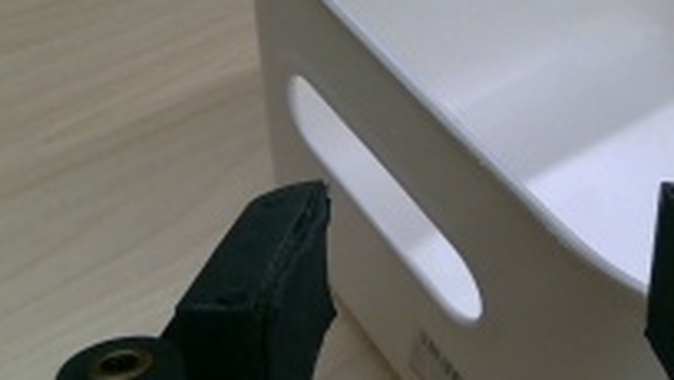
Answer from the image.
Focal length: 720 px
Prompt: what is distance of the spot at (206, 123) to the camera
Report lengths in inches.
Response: About 13.1 inches from the camera.

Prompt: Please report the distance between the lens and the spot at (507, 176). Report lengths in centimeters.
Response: I'd say 12.9 centimeters.

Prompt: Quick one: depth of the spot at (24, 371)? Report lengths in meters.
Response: 0.262 meters from the camera.

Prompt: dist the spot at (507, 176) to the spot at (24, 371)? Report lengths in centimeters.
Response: Approximately 20.3 centimeters.

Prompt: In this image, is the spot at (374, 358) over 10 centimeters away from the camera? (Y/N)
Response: Y.

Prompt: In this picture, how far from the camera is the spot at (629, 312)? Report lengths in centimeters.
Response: About 12.1 centimeters from the camera.

